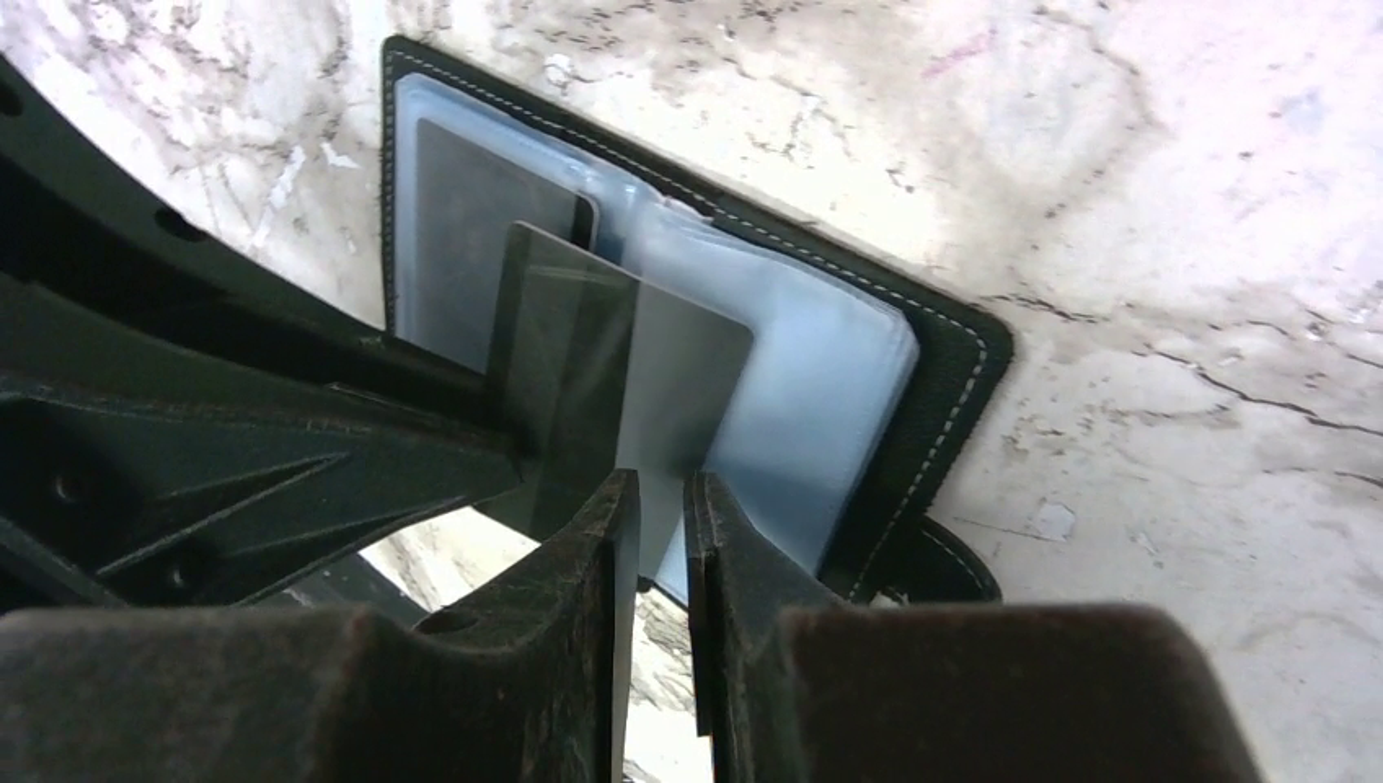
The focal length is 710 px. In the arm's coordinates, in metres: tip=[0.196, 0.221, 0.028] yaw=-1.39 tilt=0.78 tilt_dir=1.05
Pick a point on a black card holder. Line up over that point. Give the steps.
Black card holder: pixel (896, 555)
Spot straight below the gripper: (710, 452)
Error right in the picture ≈ 0.047 m
Error up in the picture ≈ -0.006 m
Picture right, in the arm's axes = (cos(yaw), sin(yaw)) = (cos(-1.39), sin(-1.39)) = (0.180, -0.984)
Picture up, in the arm's axes = (-sin(yaw), cos(yaw)) = (0.984, 0.180)
Move = error right × picture right + error up × picture up = 0.047 × (0.180, -0.984) + (-0.006) × (0.984, 0.180) = (0.003, -0.047) m
Goal = tip + move = (0.196, 0.221) + (0.003, -0.047) = (0.199, 0.174) m
Length of the move = √(0.003² + (-0.047)²) = 0.047 m
Lined up to begin with (within 0.02 m)? 0.047 ≥ 0.02, so no
